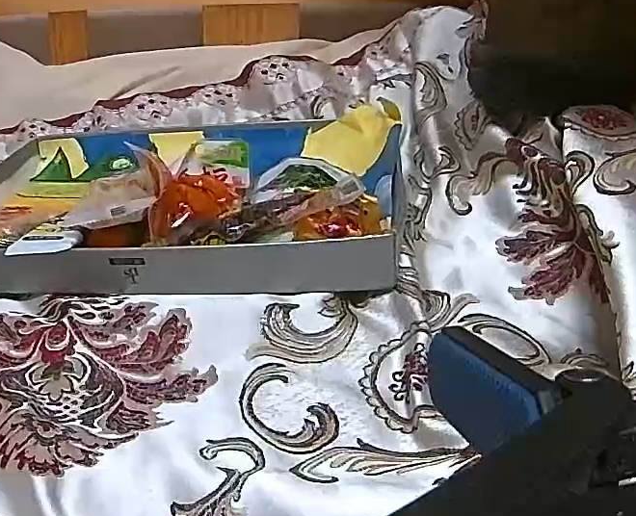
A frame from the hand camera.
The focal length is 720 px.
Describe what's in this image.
An open shallow box full of colorful plastic-wrapped items sits on a white bedspread with dark red and grey-brown scroll patterns, with a dark gripper with a blue pad at the lower right.

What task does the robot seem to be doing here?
It looks like a pick or place task involving the packaged items, though nothing is clearly being gripped yet.

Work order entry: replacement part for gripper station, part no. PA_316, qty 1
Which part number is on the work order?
The part number is PA_316.

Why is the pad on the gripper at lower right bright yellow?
It isn't yellow, it's dark blue.

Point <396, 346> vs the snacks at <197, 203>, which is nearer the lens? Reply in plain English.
Point <396, 346> sits closer.

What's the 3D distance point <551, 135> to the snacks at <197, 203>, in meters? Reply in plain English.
My estimate is 0.273 meters.

